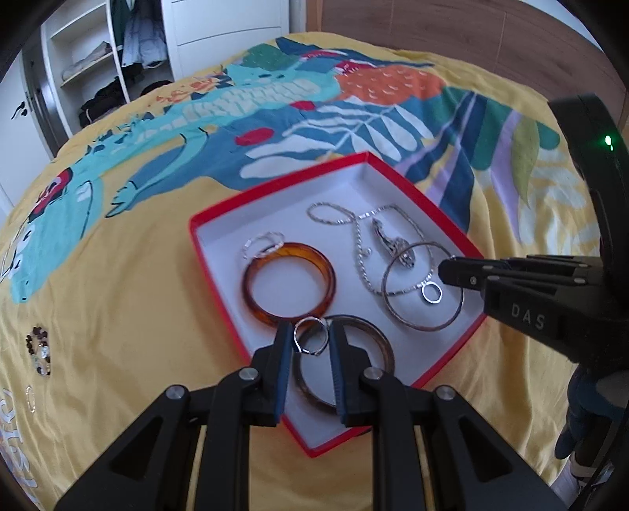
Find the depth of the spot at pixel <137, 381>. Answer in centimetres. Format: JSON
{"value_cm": 15}
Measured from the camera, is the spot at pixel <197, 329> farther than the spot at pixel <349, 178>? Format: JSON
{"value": false}
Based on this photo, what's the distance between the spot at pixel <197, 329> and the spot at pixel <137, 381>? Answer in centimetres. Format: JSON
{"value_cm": 8}
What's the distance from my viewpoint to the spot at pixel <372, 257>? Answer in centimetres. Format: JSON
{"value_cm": 21}
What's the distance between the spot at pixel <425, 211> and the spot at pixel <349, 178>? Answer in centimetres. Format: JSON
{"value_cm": 9}
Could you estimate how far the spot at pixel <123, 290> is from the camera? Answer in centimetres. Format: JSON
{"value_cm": 19}
